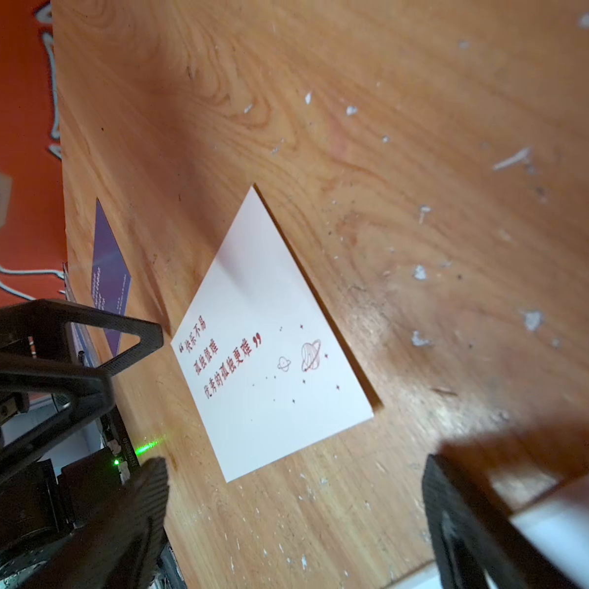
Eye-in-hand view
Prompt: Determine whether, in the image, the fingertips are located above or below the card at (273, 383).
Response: below

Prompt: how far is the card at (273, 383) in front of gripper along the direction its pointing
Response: 56 millimeters

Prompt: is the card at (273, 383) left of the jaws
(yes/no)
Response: yes

